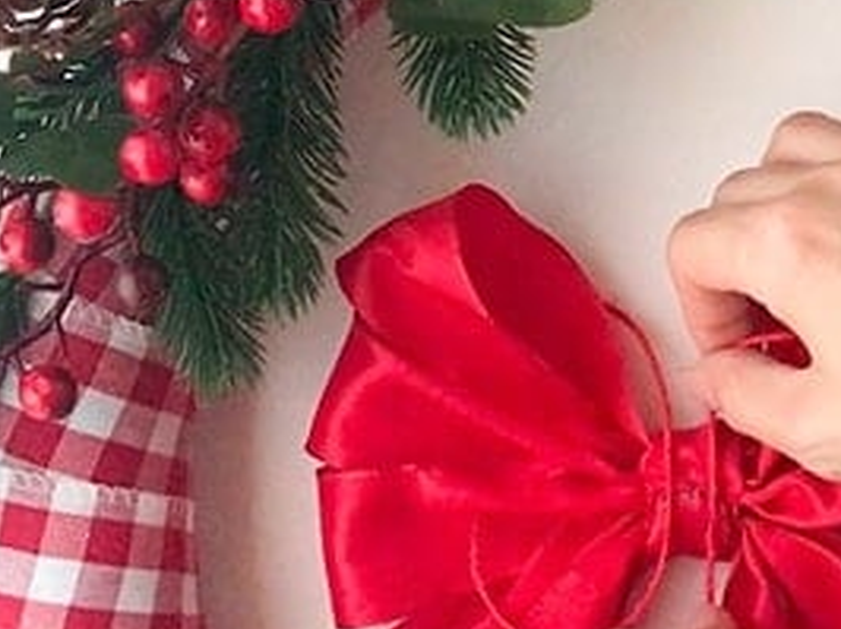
Operator: Estimate, in the real 3D scene, the distance from the bow center knot at (697, 488) to pixel (298, 542). Tell me briefly.
Robot: Between the bow center knot at (697, 488) and pixel (298, 542), the distance is 104 millimeters.
Operator: What's the distance between pixel (222, 257) and pixel (491, 406)? Tell me briefly.
Robot: Measured point to point, pixel (222, 257) and pixel (491, 406) are 73 millimeters apart.
Operator: Report the depth value at the bow center knot at (697, 488). Tell me briefly.
Robot: The camera sees the bow center knot at (697, 488) at a depth of 782 millimeters.
Operator: How far does pixel (516, 598) lie from the point of view of this shot? Tell me briefly.
Robot: Looking through the camera, pixel (516, 598) is about 781 millimeters away.
Operator: From the camera, how far is pixel (298, 542)? Tell me briefly.
Robot: Relative to the camera, pixel (298, 542) sits at a depth of 816 millimeters.
Operator: Tell me how far into the scene pixel (222, 257) sits, measured from the camera. Tell me briefly.
Robot: The distance between the lens and pixel (222, 257) is 757 millimeters.
